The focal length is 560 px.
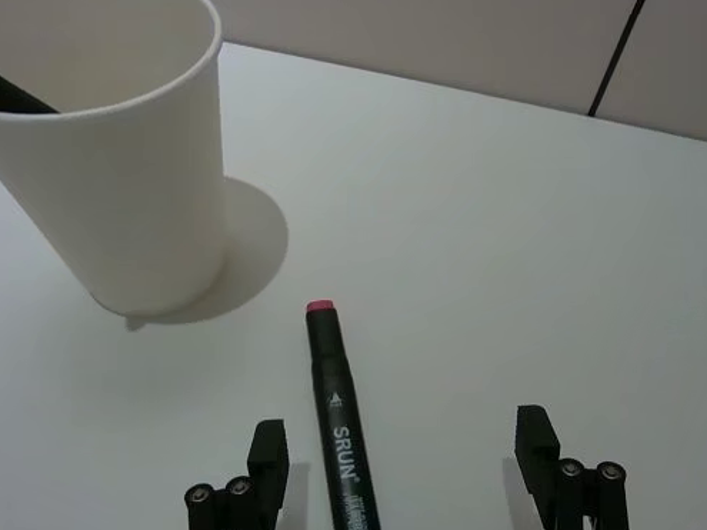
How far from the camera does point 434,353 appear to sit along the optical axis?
24.5 cm

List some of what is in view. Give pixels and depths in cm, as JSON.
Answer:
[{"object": "marker pen", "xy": [337, 453], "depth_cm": 20.0}, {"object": "paper cup", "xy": [122, 180], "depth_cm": 17.7}]

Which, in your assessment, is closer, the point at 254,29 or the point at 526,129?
the point at 526,129

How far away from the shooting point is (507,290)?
0.873 feet

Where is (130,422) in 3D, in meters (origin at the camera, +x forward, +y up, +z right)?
(0.226, -0.062, -0.087)

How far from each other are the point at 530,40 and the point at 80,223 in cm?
26.7

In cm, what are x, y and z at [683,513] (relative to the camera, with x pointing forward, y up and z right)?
(20.5, -9.5, 12.6)

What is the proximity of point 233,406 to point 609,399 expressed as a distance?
6.18 inches

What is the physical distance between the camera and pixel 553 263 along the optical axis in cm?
27.7

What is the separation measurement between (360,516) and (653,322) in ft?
0.545

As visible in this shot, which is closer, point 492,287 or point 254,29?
point 492,287

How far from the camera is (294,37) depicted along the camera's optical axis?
14.62 inches

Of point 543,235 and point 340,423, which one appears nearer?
point 340,423

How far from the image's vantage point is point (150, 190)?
18.6cm

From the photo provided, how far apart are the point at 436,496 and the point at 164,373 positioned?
12.1cm

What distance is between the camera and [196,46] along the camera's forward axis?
207 mm

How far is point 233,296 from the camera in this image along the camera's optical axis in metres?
0.260

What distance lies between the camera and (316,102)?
0.353m
